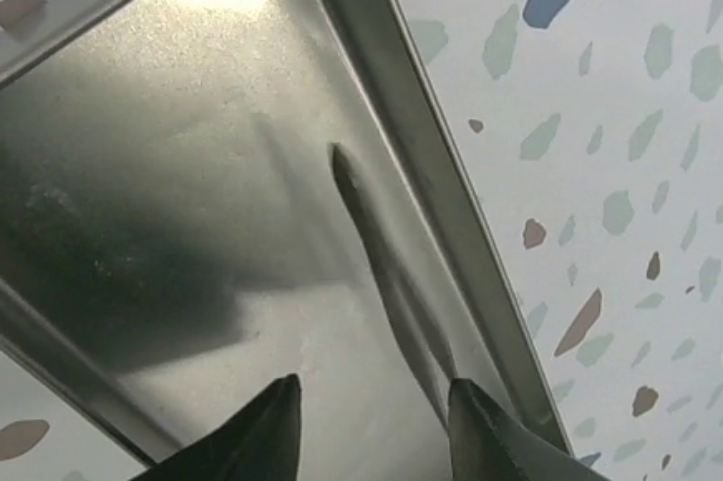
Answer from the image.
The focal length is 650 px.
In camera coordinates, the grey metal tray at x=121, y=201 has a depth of 0.130 metres.
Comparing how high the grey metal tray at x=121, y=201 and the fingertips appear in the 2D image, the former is higher.
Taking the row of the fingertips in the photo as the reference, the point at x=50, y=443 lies below it.
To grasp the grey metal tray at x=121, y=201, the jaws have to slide left.
